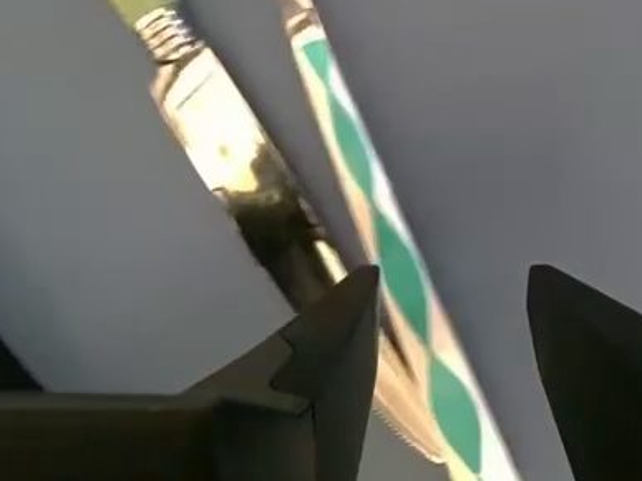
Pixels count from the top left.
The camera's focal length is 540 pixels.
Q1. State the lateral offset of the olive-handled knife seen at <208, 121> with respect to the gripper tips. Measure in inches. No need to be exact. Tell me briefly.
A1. Just about 2 inches left.

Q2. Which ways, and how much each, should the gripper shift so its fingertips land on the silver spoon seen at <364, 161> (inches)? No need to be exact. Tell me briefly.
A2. Head 1 inch left, 1 inch up and 1 inch forward.

